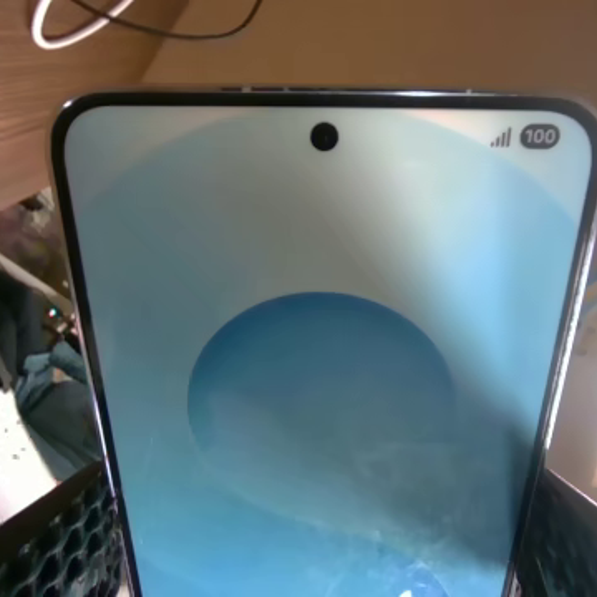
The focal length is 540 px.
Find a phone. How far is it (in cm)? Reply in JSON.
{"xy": [330, 237], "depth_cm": 7.6}
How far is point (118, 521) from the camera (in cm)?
9.1
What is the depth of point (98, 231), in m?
0.076
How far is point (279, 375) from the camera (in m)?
0.085
